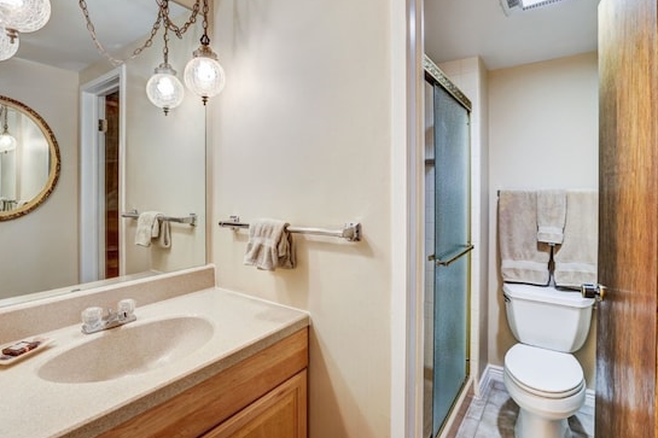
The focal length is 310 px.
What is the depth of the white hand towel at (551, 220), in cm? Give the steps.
Endpoints: (551, 190), (551, 245)
Physical span ≈ 35.9 cm
Apparent span = 245 - 190 = 55 px
Distance = focal length × physical span / apparent span = 310 × 35.9 / 55 = 202.3 cm
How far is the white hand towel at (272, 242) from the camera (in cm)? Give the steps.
Endpoints: (269, 219), (269, 271)
Physical span ≈ 20.4 cm
Apparent span = 271 - 219 = 52 px
Distance = focal length × physical span / apparent span = 310 × 20.4 / 52 = 121.6 cm
